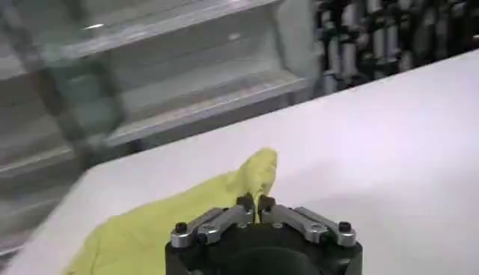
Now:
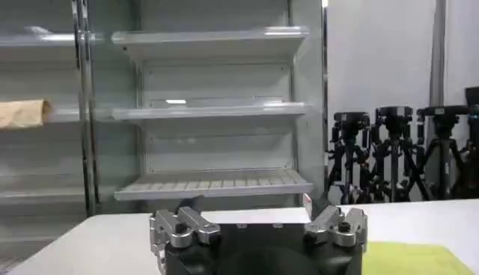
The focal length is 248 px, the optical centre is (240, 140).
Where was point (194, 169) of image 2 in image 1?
[179, 94]
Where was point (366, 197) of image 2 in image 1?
[361, 79]
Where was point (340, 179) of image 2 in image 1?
[331, 67]
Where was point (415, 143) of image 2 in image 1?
[404, 7]
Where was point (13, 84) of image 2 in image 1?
out of view
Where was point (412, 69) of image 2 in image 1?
out of view
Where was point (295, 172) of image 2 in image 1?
[284, 71]
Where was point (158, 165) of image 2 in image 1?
[139, 100]
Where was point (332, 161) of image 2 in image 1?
[322, 48]
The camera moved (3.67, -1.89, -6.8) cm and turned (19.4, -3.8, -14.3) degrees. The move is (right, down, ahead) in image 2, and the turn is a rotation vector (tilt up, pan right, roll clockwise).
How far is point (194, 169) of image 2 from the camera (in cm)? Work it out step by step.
Same point in image 1: (179, 94)
Lens distortion: small
Without the rotation = (179, 94) rotated by (-19.4, 3.8, 14.3) degrees = (199, 167)
Disparity in x = 199 - 194 = 5 px, too small to triangulate
Depth by eye ≈ 146.8 cm
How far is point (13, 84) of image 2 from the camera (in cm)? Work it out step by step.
Same point in image 1: out of view, so can't triangulate
Depth by eye ≈ 141.6 cm
